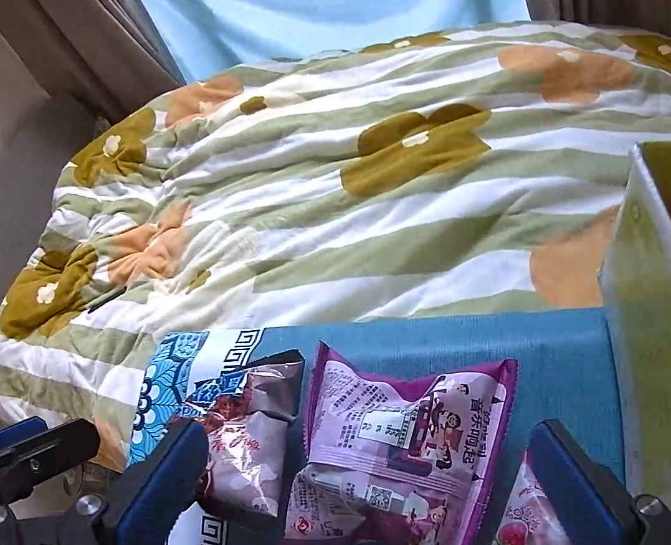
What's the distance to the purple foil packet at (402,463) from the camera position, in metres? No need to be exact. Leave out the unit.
0.15
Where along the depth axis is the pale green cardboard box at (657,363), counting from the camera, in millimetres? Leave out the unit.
117
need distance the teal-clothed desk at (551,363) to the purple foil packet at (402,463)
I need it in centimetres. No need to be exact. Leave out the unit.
12
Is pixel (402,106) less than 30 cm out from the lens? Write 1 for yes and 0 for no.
0
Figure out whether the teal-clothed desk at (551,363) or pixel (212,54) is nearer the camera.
teal-clothed desk at (551,363)
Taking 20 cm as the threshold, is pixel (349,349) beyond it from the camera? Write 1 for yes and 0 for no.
1
